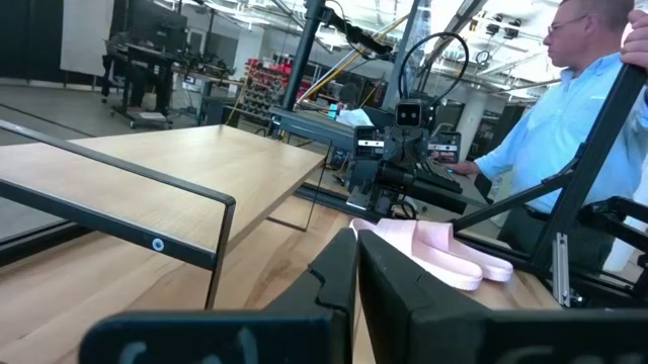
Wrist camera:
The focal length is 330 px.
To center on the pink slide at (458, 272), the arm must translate right.
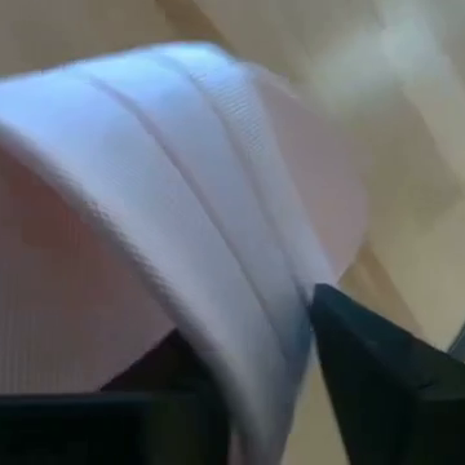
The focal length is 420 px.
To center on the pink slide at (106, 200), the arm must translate left.
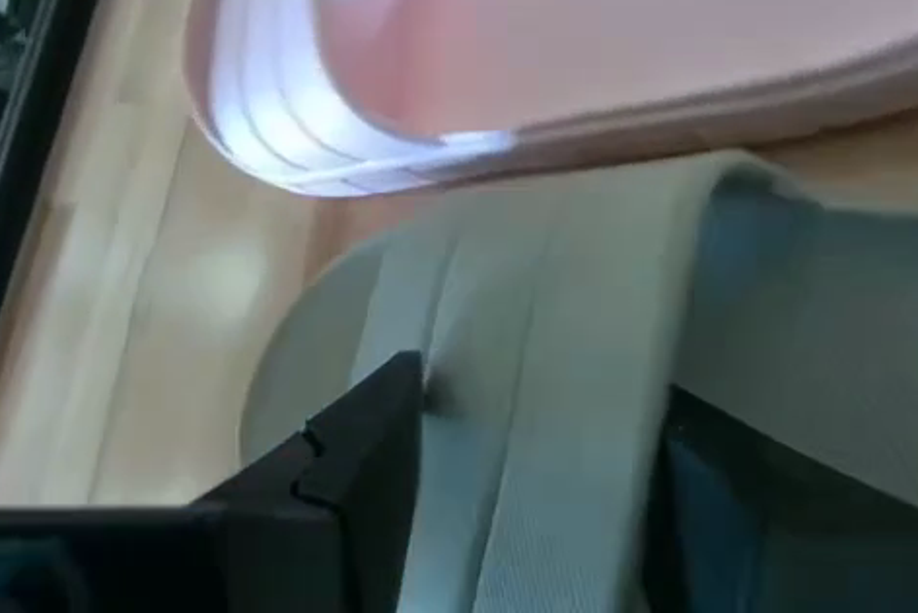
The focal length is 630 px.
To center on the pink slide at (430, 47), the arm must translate left.
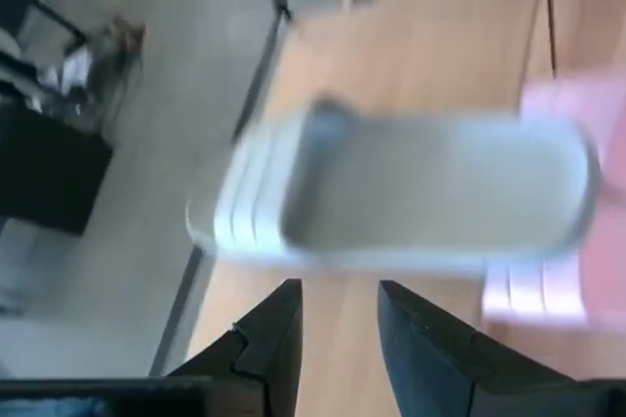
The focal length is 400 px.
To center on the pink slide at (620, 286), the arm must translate right.
